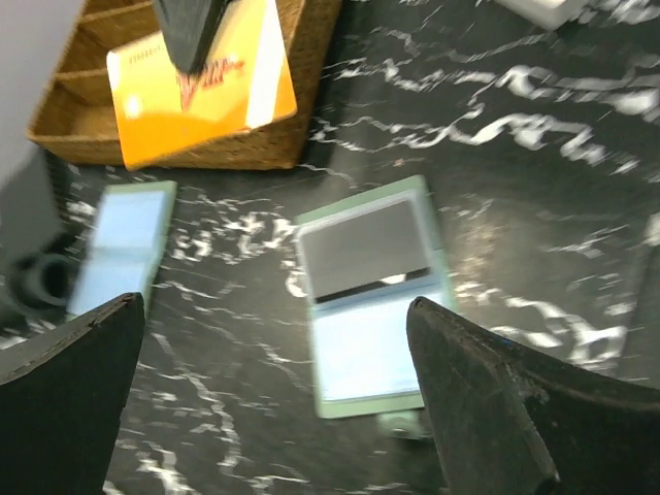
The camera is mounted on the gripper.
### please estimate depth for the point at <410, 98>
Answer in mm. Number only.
371

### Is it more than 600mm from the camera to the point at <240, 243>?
nope

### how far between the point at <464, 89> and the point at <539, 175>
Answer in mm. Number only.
93

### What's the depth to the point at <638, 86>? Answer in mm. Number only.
308

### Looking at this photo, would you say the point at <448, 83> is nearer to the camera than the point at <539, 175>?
nope

